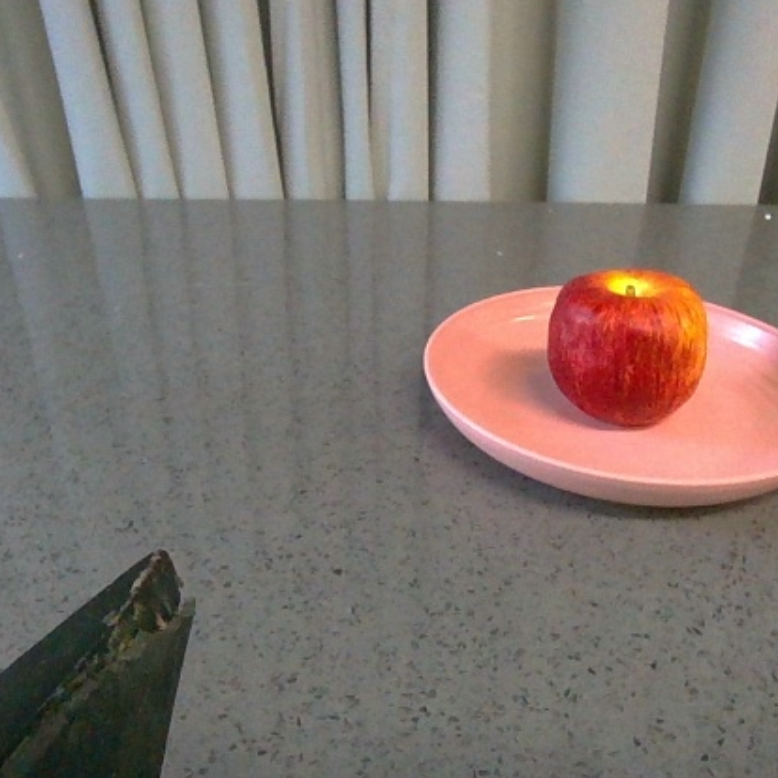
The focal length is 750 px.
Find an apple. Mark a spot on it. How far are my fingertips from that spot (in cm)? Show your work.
Where the fingertips would meet: pixel (479, 561), depth ≈ 10.2 cm
Apple: pixel (624, 344), depth ≈ 31.3 cm
Forward = object depth − fingertip depth = 31.3 − 10.2 = 21.1 cm
Right of the fingertips ≈ 7.9 cm
Down from the fingertips ≈ -4.6 cm
Straight-line distance = √(forward² + right² + down²) = √(21.1² + 7.9² + (-4.6)²) = 23.0 cm
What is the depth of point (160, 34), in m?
0.639
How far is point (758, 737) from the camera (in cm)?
21.3
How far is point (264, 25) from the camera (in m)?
0.652
